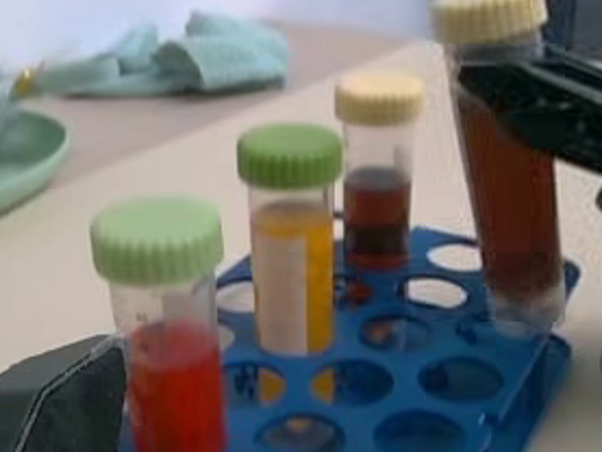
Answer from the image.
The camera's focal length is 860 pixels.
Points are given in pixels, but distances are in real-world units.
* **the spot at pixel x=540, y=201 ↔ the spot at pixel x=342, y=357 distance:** 8.7 centimeters
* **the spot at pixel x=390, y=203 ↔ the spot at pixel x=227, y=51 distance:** 43.1 centimeters
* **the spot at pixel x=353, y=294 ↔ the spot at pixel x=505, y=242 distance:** 6.4 centimeters
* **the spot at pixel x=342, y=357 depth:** 29.0 centimeters
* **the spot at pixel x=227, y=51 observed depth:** 73.1 centimeters
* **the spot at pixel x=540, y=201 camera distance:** 29.7 centimeters
